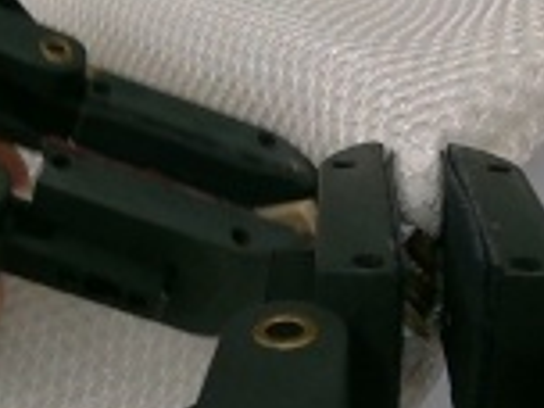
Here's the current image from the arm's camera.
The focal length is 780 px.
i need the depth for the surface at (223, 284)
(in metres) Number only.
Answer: 0.098
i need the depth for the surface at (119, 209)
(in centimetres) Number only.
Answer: 9.3
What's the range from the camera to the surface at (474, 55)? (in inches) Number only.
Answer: 5.1
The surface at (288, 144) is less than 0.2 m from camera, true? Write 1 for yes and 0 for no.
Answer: 1
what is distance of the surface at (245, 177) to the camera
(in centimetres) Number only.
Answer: 11.2
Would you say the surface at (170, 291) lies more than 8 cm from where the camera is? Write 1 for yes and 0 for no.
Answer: 1
